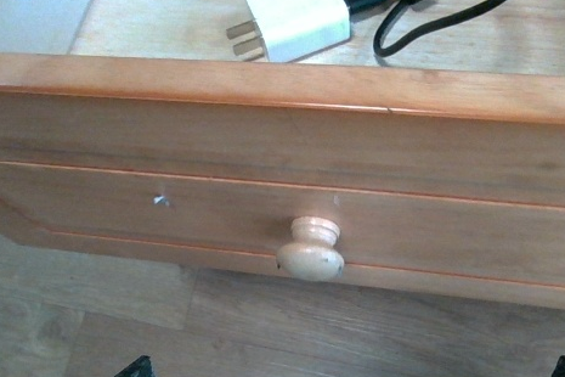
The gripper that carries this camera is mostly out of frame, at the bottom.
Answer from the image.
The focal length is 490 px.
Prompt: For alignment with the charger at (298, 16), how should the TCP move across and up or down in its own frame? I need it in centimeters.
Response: left: 1.2cm; up: 5.4cm

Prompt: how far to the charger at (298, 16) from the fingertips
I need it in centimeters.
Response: 20.7cm

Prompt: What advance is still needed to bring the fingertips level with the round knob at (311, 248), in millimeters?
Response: 74mm

